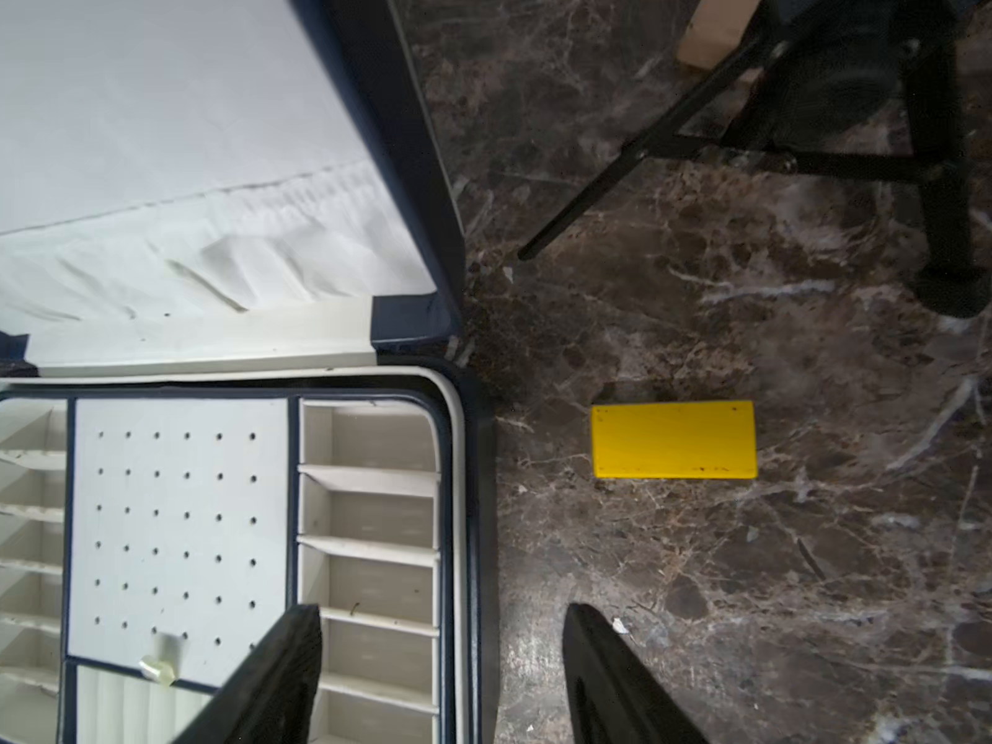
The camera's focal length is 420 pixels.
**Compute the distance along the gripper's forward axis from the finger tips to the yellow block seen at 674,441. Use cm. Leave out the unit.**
8.0

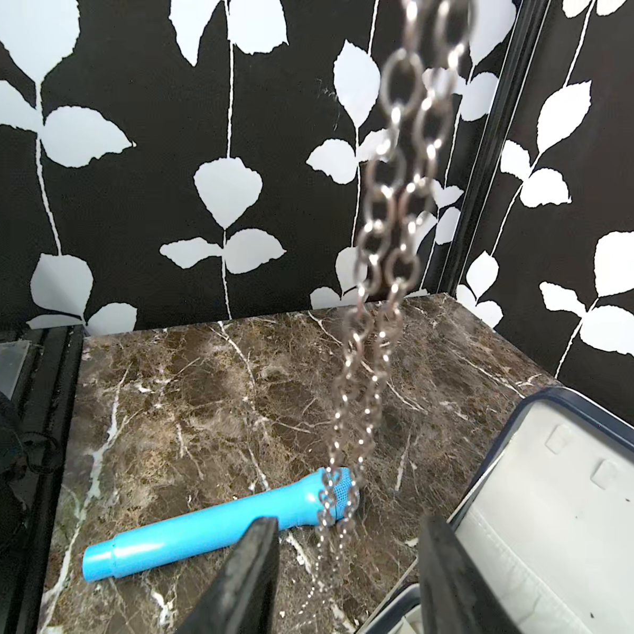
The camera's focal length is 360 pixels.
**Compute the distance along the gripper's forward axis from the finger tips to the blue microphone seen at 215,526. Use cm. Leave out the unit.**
14.1

